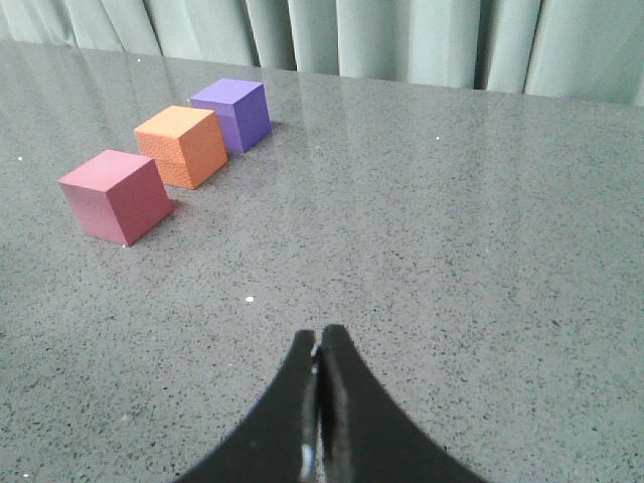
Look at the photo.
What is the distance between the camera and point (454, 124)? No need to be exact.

56 cm

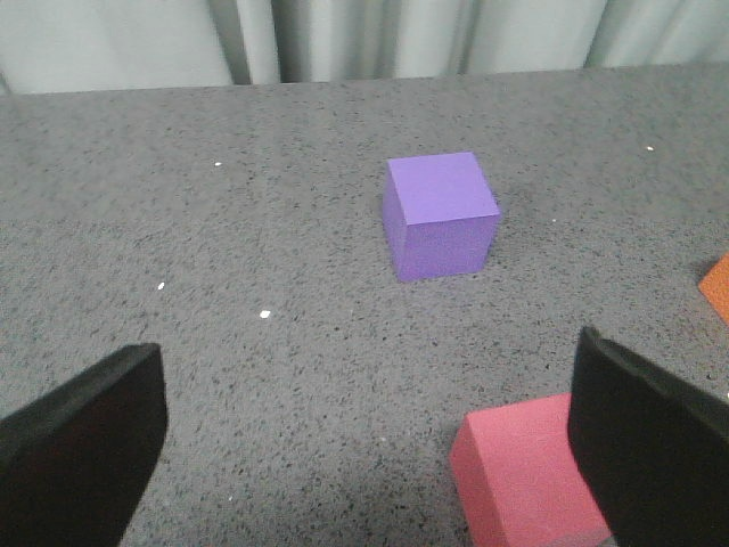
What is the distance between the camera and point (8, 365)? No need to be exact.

34 cm

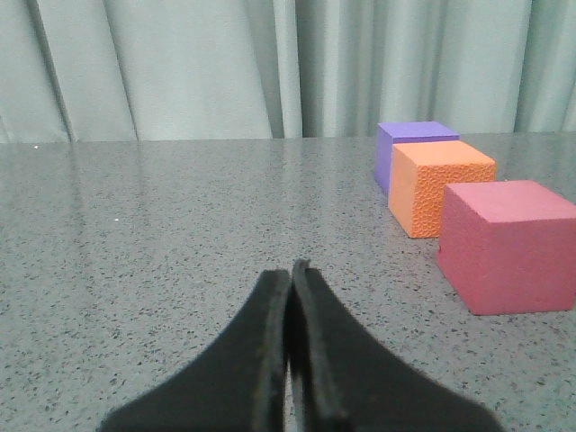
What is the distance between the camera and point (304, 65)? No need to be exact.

64 cm

